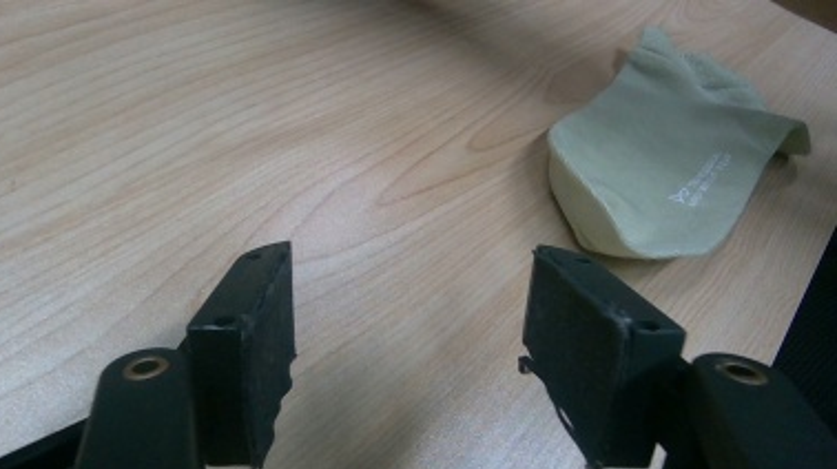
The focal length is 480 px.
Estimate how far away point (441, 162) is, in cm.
17.7
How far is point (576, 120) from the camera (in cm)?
20.9
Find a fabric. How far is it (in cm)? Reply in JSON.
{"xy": [663, 151], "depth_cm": 21.0}
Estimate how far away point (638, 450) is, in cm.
7.5
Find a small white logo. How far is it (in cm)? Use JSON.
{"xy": [689, 195], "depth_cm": 19.3}
